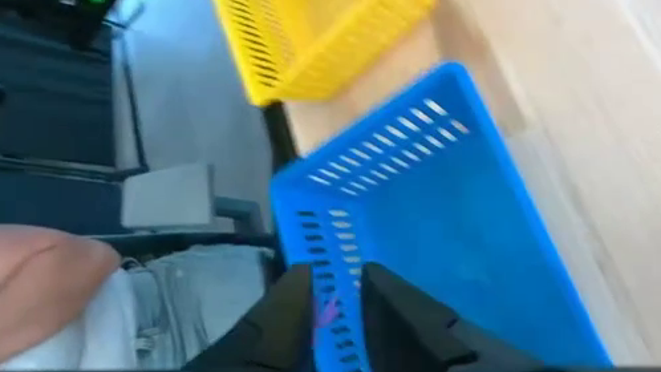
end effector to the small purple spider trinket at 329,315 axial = 8.0 cm
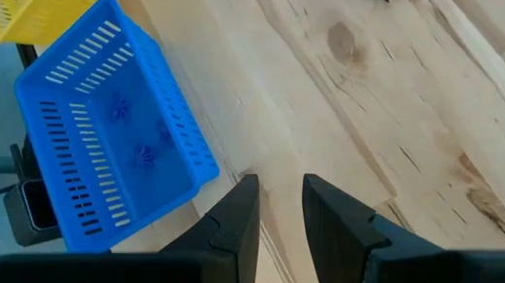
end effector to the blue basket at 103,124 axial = 16.9 cm
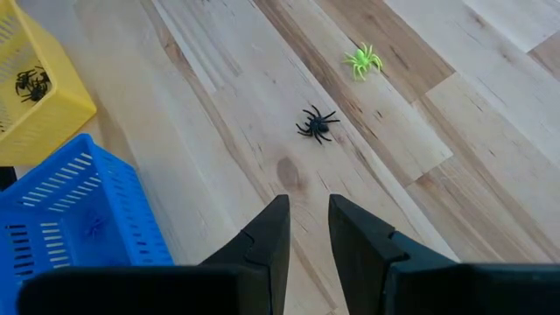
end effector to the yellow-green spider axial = 15.4 cm
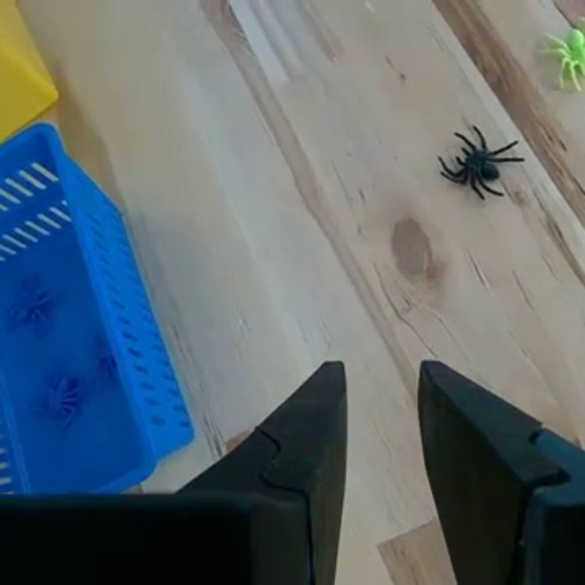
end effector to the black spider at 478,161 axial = 13.7 cm
